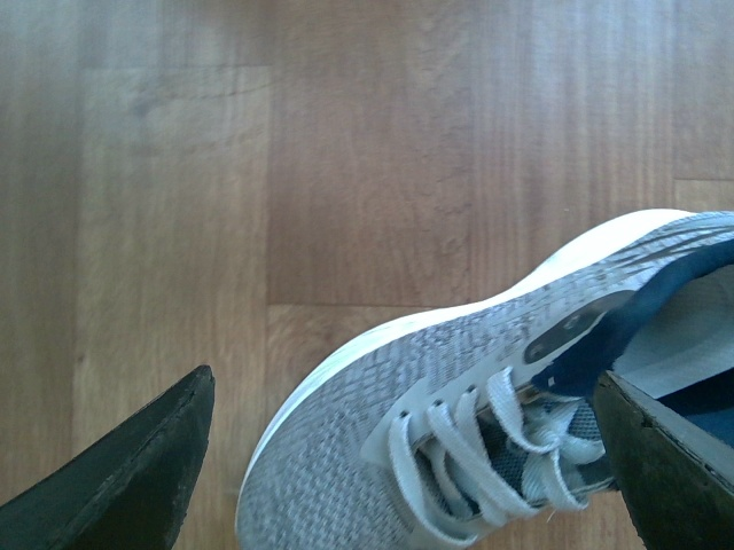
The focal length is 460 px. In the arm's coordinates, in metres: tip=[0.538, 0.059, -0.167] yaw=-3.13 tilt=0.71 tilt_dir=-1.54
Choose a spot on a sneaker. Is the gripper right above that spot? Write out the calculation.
Sneaker: at (444, 426)
Going straight down, the gripper lands at: (389, 374)
Gap right in the picture ≈ 0.018 m
Gap up in the picture ≈ -0.017 m
Picture right, in the arm's axes = (cos(yaw), sin(yaw)) = (cos(-3.13), sin(-3.13)) = (-1.000, -0.012)
Picture up, in the arm's axes = (-sin(yaw), cos(yaw)) = (0.012, -1.000)
Move = gap right * picture right + gap up * picture up = 0.018 * (-1.000, -0.012) + (-0.017) * (0.012, -1.000) = (-0.018, 0.017) m
Target = tip + move = (0.538, 0.059) + (-0.018, 0.017) = (0.520, 0.076) m
Length of the move = sqrt((-0.018)^2 + 0.017^2) = 0.025 m
Lined up (within 0.02 m)? 0.025 >= 0.02, so no
